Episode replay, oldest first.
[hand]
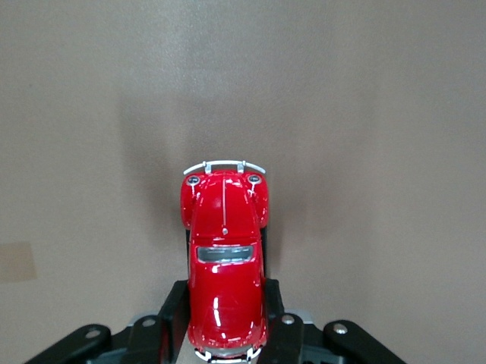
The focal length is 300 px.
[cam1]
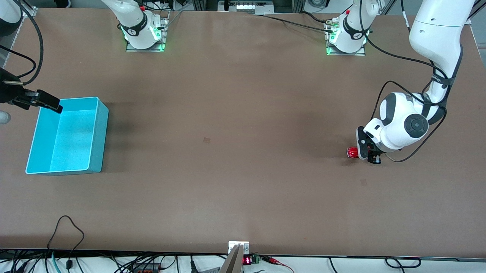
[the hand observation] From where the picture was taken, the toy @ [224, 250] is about 13.6 cm away.
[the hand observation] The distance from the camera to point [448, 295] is 18.1 cm.
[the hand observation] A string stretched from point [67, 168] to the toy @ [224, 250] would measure 9.9 cm.
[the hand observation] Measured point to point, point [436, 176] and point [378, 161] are 3.7 cm apart.
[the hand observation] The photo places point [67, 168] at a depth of 16.1 cm.
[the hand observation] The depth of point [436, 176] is 17.1 cm.
